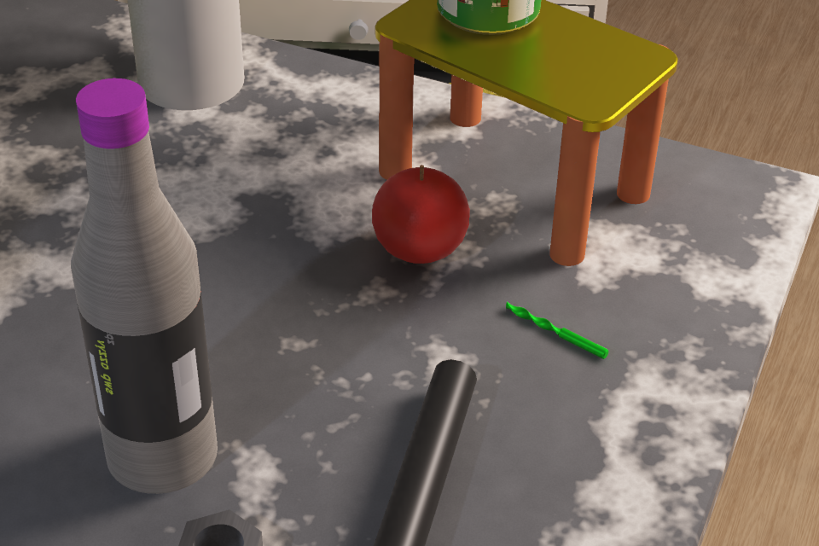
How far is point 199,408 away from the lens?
0.741 metres

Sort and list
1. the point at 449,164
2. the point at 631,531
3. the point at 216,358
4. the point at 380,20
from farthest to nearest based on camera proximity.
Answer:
the point at 449,164 > the point at 380,20 > the point at 216,358 > the point at 631,531

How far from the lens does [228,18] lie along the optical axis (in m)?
1.001

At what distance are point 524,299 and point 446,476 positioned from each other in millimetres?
163

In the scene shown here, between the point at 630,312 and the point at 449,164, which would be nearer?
the point at 630,312

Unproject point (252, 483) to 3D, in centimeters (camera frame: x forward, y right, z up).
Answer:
(76.9, -8.4, -11.2)

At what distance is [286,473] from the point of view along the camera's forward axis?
2.541 feet

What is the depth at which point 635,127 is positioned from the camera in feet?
3.010

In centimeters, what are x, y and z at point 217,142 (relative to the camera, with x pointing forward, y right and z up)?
(100.0, -13.3, 9.1)

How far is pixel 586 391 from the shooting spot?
0.824m

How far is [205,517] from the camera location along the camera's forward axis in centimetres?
72.5

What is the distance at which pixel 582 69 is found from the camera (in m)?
0.874

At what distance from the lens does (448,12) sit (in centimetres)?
90.2

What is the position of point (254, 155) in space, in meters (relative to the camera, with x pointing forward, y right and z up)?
(0.989, -0.106, 0.080)

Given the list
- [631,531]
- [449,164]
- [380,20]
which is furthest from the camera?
[449,164]

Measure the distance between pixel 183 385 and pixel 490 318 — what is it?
221 millimetres

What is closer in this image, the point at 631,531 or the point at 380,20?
the point at 631,531

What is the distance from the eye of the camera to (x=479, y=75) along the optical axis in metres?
0.868

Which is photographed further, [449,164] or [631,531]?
[449,164]

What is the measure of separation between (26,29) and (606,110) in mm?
496

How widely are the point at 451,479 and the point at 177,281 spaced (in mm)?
194

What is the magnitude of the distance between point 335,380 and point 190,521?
0.457ft

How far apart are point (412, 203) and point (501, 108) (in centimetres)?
19.4
